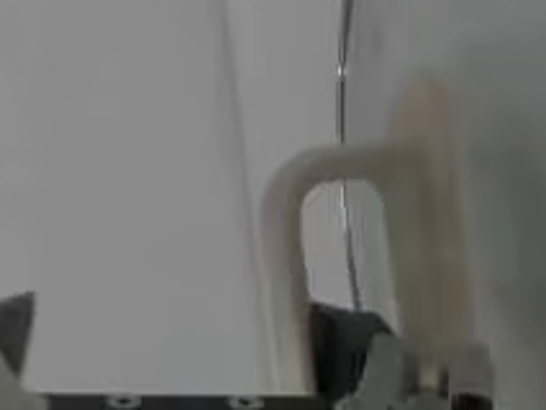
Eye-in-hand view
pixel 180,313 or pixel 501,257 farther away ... Pixel 180,313
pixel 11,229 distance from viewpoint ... 54.8 cm
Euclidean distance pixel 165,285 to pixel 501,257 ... 35.0 cm
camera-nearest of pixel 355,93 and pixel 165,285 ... Pixel 355,93
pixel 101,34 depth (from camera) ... 55.7 cm
